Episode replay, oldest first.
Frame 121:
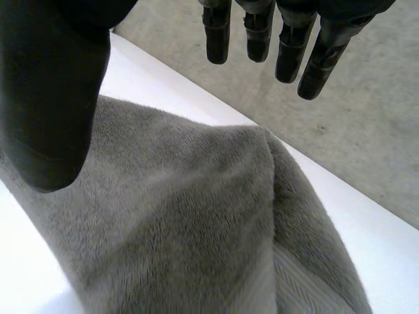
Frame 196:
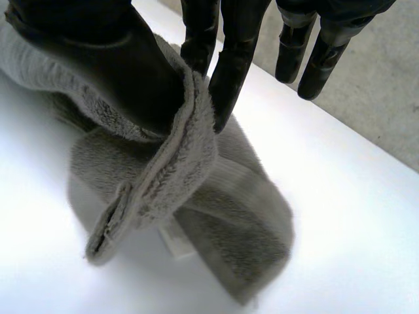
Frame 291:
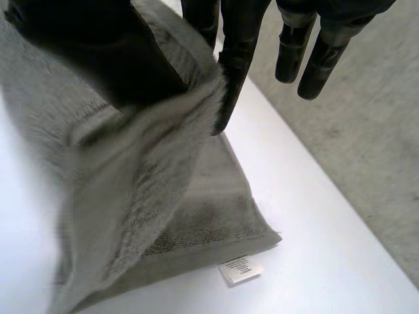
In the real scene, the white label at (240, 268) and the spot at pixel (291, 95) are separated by 47.9 cm, point to point.
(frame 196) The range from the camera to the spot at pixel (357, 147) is 56.1 cm.
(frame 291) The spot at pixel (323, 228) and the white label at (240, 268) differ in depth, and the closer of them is the white label at (240, 268).
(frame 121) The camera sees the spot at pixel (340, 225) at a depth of 45.7 cm.
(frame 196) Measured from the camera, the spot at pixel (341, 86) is 60.5 cm away.
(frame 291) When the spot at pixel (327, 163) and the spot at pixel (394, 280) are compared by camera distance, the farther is the spot at pixel (327, 163).
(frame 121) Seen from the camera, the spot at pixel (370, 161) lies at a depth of 56.1 cm.
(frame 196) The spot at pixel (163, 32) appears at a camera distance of 68.1 cm.
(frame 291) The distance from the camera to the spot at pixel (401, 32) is 49.9 cm.
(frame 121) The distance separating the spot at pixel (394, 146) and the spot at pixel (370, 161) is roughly 5.3 cm.
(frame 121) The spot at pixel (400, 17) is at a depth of 49.3 cm.
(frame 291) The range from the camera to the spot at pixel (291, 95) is 66.6 cm.
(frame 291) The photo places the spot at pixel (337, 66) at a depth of 58.4 cm.
